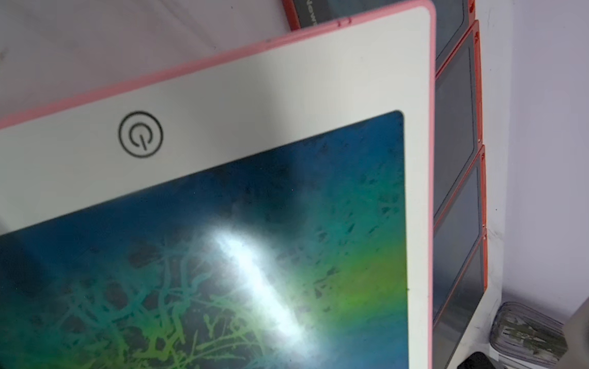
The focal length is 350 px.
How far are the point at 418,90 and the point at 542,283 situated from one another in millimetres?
762

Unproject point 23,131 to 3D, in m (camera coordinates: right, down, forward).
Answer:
(-0.070, -0.013, 0.080)

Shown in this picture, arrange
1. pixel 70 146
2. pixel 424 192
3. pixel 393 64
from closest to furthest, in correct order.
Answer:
1. pixel 70 146
2. pixel 393 64
3. pixel 424 192

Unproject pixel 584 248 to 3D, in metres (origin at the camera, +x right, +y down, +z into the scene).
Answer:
(0.446, 0.099, 0.629)

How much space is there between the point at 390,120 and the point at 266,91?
0.04m

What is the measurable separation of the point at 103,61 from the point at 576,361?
0.867 feet

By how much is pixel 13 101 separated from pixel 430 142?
138mm

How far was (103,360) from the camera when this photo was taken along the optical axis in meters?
0.10

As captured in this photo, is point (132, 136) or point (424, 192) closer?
point (132, 136)

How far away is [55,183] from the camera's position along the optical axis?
0.08 meters

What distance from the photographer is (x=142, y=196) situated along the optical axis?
92 mm

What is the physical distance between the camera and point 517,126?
0.57 metres

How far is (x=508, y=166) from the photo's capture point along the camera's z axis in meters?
0.59

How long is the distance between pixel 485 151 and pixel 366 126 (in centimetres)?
43.6

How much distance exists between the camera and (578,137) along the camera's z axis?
539 mm

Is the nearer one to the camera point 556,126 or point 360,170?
point 360,170

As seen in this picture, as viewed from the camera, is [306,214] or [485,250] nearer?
[306,214]

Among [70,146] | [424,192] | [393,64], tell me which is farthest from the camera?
[424,192]

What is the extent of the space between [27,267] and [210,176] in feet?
0.19

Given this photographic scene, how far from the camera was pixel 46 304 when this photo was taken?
89 mm

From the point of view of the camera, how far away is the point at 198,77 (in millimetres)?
91

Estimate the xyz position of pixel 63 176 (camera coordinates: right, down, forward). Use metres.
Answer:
(-0.062, -0.002, 0.084)

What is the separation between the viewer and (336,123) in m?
0.10
